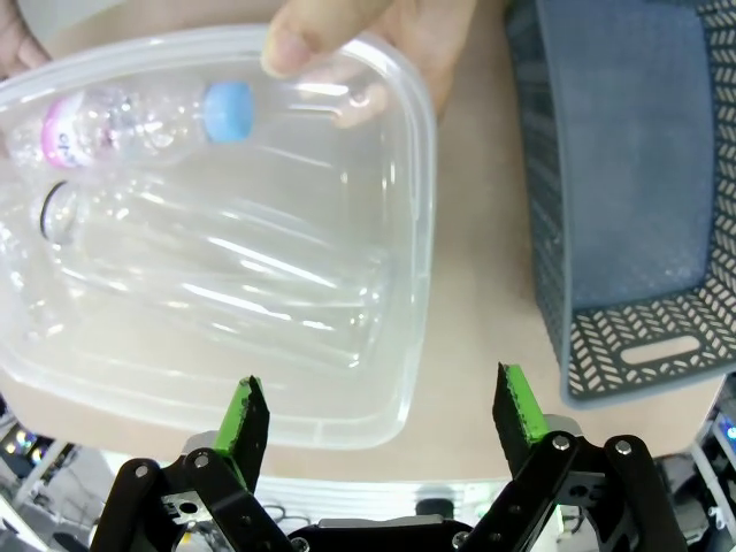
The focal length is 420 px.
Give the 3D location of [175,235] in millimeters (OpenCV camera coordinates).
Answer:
(-170, -43, 339)

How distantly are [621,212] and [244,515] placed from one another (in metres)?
0.374

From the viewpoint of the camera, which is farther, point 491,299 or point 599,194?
point 491,299

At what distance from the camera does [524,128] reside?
29.5 cm

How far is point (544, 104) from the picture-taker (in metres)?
0.214

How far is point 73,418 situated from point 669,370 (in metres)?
0.789

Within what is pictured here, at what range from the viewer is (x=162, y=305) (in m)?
0.369

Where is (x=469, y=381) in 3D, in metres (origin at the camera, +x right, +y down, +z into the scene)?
(0.106, 0.101, 0.420)

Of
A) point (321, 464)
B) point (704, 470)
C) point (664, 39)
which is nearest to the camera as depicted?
point (664, 39)

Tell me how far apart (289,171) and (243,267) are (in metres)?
0.091

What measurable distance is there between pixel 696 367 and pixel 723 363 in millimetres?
30

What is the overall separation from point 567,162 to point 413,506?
74.1 cm

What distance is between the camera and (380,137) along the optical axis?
1.004ft

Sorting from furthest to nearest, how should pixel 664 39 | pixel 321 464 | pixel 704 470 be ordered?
pixel 704 470, pixel 321 464, pixel 664 39

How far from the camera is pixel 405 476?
498 mm

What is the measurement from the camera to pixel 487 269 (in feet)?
1.194

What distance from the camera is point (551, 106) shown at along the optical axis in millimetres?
200

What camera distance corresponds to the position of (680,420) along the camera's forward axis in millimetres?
428

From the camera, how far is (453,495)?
28.02 inches

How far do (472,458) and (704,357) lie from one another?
11.83 inches

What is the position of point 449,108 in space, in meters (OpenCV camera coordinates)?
(0.064, -0.139, 0.306)

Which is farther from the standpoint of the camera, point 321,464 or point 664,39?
point 321,464

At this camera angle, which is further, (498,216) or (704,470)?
(704,470)
